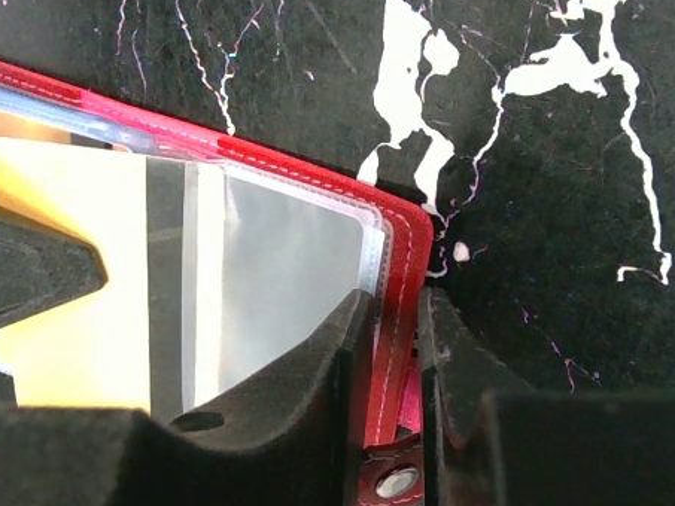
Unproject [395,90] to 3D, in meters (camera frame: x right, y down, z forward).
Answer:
(0.013, -0.034, 0.134)

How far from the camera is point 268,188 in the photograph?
6.03 inches

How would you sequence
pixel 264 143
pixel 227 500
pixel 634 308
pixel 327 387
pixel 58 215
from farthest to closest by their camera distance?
pixel 58 215 → pixel 264 143 → pixel 634 308 → pixel 327 387 → pixel 227 500

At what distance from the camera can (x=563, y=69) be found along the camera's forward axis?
0.116m

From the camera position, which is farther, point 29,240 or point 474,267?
point 29,240

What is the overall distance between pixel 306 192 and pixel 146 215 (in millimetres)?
46

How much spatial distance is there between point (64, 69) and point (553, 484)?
0.586 ft

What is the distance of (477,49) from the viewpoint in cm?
12.3

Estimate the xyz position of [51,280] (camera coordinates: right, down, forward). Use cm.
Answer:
(-7.2, 0.7, 17.7)

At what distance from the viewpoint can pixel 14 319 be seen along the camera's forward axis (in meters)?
0.173

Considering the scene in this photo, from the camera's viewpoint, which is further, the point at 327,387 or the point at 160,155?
the point at 160,155

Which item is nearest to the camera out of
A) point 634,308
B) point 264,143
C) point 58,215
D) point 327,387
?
point 327,387

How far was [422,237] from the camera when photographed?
0.463 ft

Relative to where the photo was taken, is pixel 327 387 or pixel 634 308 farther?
pixel 634 308

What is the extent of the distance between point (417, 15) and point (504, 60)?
0.065 ft

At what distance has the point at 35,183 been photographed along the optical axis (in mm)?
181

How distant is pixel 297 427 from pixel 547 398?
41 millimetres

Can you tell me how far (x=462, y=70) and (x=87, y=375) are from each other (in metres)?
0.145

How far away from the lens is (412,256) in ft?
0.466

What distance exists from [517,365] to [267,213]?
69 mm

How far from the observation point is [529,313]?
0.140 metres

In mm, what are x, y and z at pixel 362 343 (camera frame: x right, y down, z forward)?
(5, 17, 123)

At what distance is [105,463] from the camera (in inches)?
1.35
